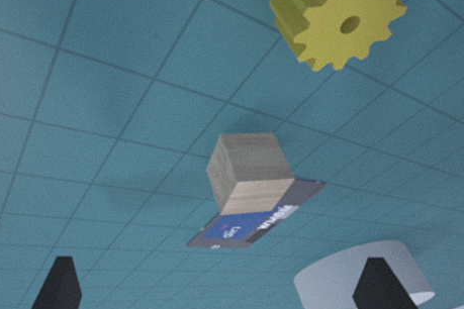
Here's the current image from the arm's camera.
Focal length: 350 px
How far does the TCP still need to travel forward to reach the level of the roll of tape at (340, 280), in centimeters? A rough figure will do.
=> 12 cm.
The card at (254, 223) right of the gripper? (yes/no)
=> Yes.
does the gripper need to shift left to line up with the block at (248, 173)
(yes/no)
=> No.
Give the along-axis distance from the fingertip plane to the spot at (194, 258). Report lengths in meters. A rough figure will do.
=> 0.10 m.
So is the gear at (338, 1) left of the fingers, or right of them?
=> Right.
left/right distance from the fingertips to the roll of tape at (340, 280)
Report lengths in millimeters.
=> Right by 125 mm.
